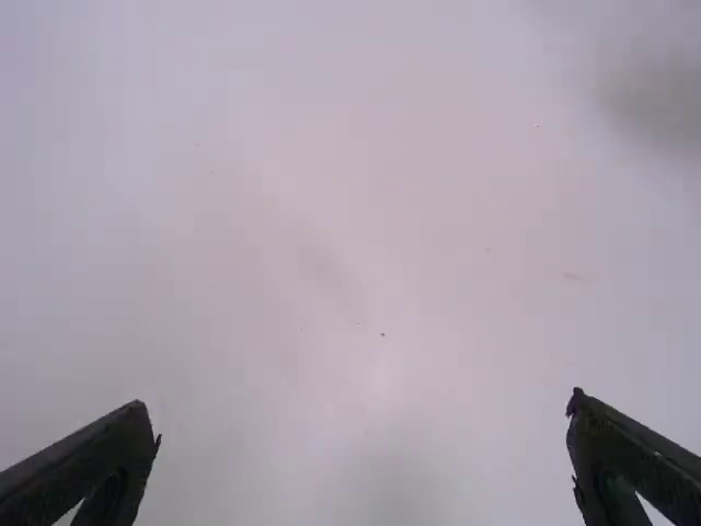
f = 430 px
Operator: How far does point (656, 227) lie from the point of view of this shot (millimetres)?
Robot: 227 millimetres
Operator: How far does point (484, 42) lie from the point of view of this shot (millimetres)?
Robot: 249 millimetres
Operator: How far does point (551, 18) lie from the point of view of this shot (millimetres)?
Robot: 283 millimetres
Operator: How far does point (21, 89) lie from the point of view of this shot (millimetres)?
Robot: 154 millimetres
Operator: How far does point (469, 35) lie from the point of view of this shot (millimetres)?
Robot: 247 millimetres
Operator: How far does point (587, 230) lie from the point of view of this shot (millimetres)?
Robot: 210 millimetres
